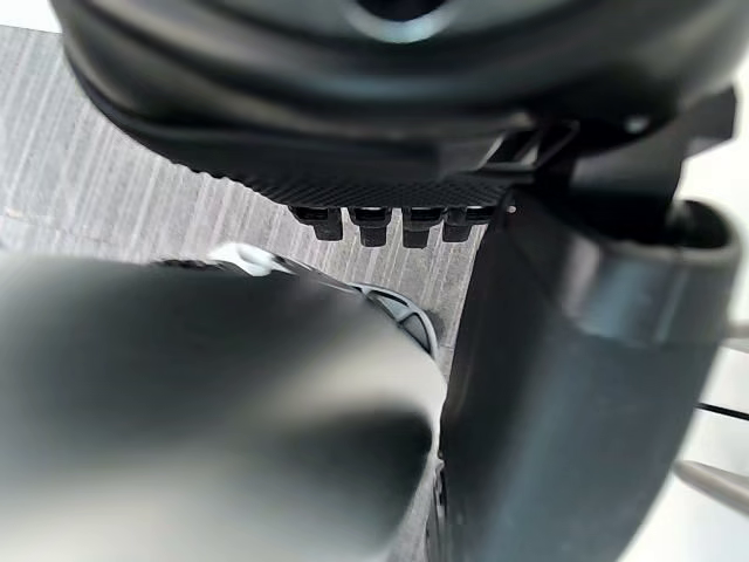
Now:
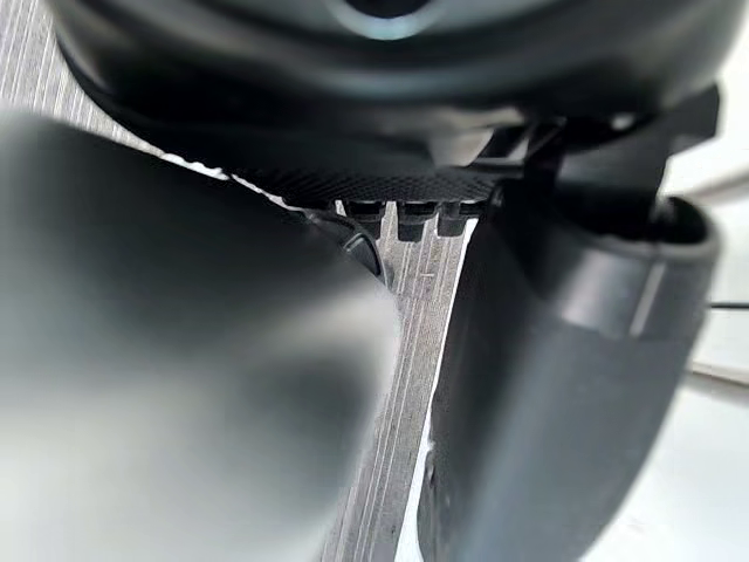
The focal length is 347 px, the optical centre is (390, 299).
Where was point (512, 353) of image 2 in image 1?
on the gripper
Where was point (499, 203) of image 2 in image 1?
on the gripper
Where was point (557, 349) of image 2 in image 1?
moved
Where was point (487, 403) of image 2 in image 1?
on the gripper
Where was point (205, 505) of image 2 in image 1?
out of view
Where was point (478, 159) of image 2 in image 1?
on the gripper
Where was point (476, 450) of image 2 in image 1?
on the gripper
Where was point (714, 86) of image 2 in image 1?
on the gripper
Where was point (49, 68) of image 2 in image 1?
hidden
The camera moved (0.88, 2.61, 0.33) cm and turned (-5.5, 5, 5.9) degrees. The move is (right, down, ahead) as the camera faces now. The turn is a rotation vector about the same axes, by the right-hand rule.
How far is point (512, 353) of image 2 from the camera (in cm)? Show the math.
Same point in image 1: it moves with the camera, so can't triangulate
Estimated depth ≈ 5.3 cm
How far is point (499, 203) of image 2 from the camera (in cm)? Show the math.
Same point in image 1: it moves with the camera, so can't triangulate
Estimated depth ≈ 6.0 cm
